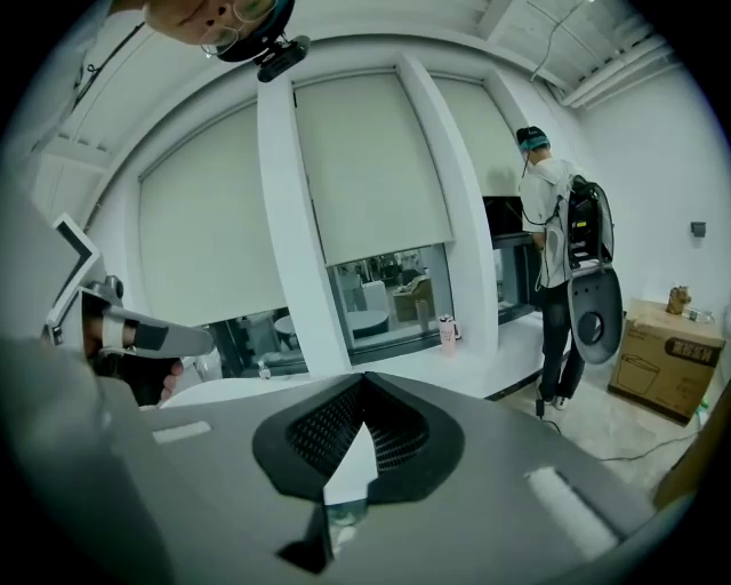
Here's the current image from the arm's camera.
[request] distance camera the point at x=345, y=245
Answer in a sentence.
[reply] That's 3.2 feet.
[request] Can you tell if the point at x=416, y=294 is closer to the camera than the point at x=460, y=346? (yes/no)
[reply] no
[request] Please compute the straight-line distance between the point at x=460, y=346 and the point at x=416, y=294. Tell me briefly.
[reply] approx 1.8 feet
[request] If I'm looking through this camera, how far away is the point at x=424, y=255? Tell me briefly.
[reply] 4.4 feet from the camera.
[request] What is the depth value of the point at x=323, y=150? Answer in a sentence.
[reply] Its depth is about 2.9 feet.
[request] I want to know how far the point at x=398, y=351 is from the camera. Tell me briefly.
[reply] Looks like 4.0 feet.
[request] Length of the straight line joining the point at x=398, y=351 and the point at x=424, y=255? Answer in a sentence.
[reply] I get 2.5 feet.
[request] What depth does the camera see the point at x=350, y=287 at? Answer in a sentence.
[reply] I'd estimate 4.6 feet.
